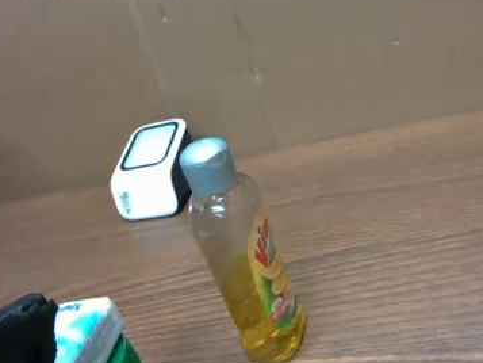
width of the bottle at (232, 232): 0.05 m
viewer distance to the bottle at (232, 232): 0.27 m
